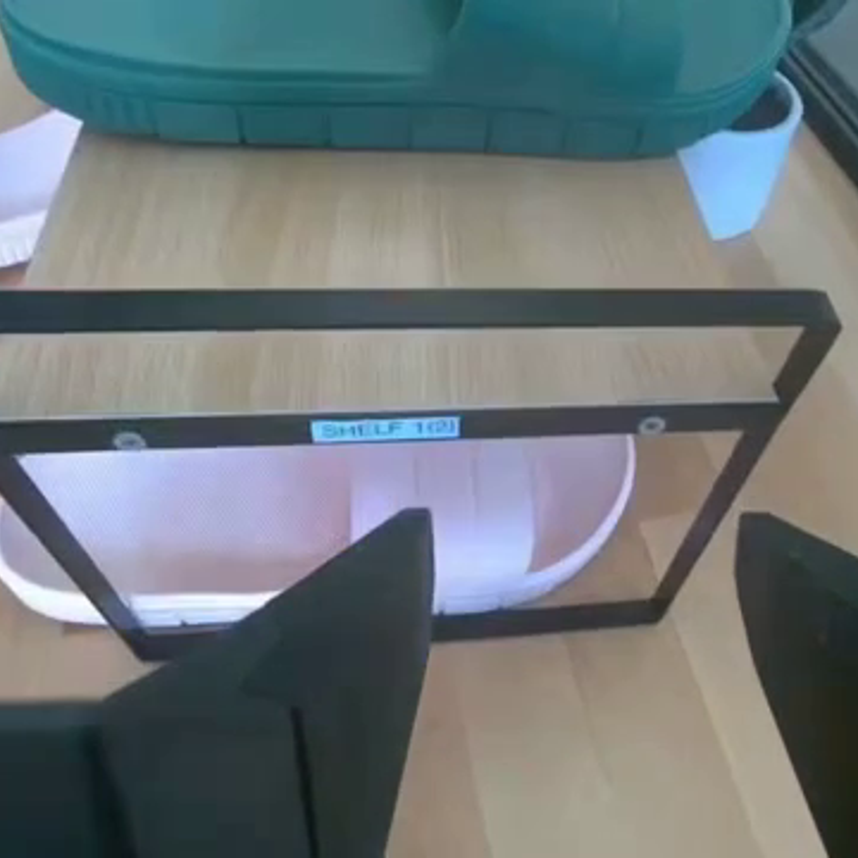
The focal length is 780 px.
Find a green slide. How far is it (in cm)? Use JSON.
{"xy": [577, 79], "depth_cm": 23.9}
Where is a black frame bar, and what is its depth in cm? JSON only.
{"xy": [213, 311], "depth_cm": 15.5}
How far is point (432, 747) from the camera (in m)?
0.281
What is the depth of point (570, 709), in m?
0.294
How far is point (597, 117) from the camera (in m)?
0.251
